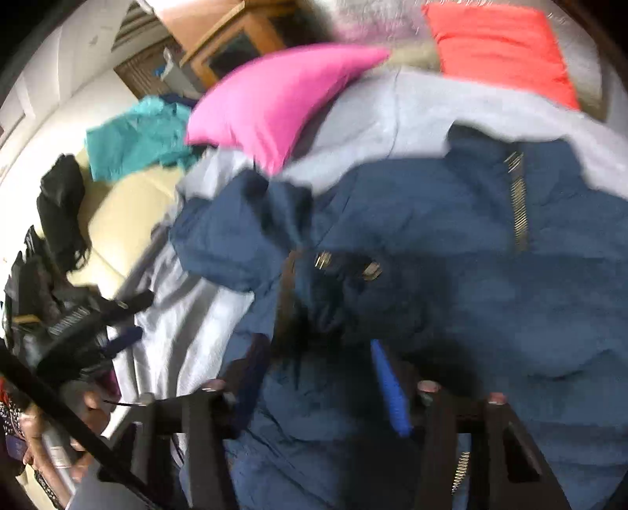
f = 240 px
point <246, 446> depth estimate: 16.7 centimetres
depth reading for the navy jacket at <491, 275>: 14.4 centimetres
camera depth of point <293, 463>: 14.6 centimetres
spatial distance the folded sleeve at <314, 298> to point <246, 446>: 14.7 centimetres
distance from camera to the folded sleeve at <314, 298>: 18.1 centimetres
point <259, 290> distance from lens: 24.6 centimetres
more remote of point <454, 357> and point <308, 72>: point <308, 72>
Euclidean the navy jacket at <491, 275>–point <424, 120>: 33.5 centimetres
